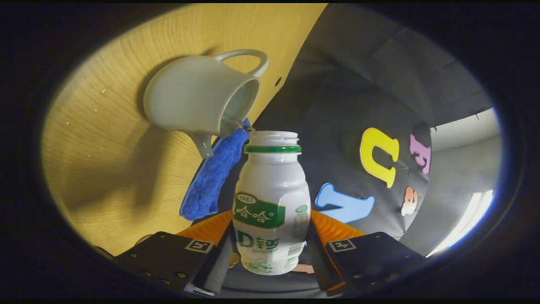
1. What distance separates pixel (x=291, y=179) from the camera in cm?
9.6 cm
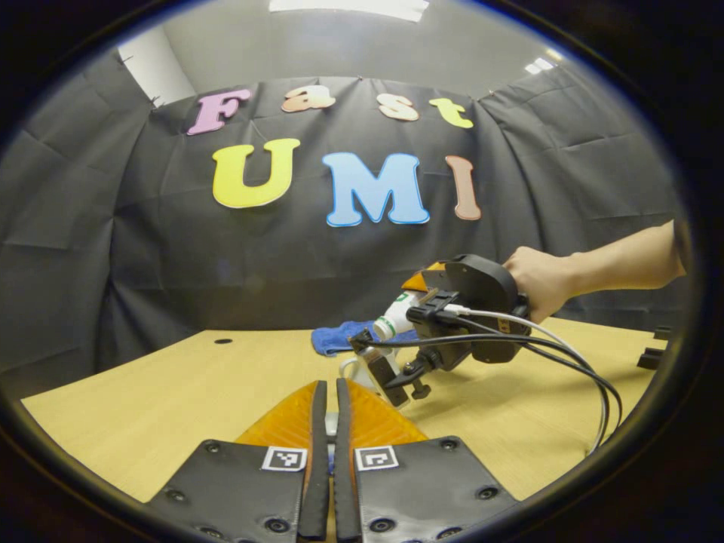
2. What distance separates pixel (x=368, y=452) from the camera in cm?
6.2 cm
